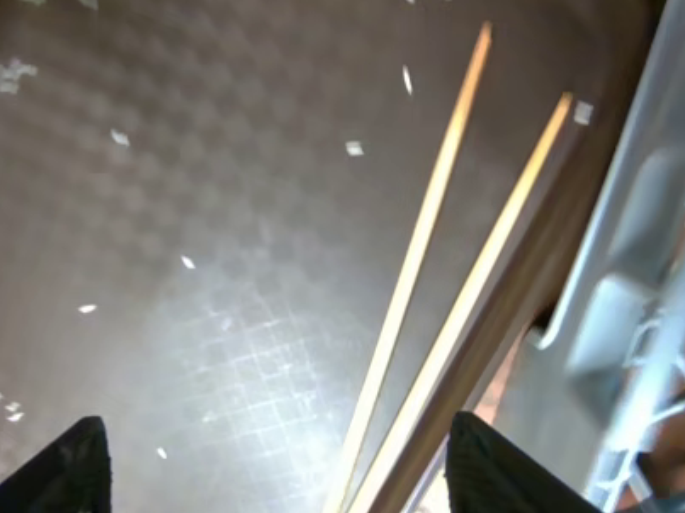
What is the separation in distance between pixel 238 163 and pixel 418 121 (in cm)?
8.3

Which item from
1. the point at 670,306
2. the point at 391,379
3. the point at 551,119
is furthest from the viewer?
the point at 391,379

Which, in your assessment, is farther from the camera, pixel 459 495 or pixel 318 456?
pixel 318 456

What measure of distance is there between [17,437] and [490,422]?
0.847 ft

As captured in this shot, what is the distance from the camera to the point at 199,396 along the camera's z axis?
0.274 metres

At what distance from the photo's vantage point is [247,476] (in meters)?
0.276

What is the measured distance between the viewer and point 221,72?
250 mm

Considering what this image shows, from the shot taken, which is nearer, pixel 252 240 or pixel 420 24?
pixel 420 24

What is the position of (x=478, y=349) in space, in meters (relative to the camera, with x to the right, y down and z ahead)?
(0.058, 0.040, 0.245)

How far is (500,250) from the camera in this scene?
239mm

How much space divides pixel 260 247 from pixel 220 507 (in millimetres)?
140

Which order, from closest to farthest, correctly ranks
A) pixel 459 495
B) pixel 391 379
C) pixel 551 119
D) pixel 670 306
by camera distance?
1. pixel 459 495
2. pixel 670 306
3. pixel 551 119
4. pixel 391 379

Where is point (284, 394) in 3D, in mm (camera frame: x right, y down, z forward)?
(-29, 67, 266)

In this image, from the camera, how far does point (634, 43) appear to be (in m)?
0.220

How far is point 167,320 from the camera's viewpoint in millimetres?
272

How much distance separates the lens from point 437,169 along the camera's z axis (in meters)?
0.240

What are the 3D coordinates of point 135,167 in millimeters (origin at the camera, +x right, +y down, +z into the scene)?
(-103, -44, 264)

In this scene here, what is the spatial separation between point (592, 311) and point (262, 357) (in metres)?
0.146

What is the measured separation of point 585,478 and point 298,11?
0.677 feet

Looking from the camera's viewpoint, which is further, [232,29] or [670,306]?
[232,29]

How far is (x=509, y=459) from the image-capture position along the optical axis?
0.270 feet

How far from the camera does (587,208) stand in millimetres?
225

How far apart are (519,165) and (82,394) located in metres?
0.247
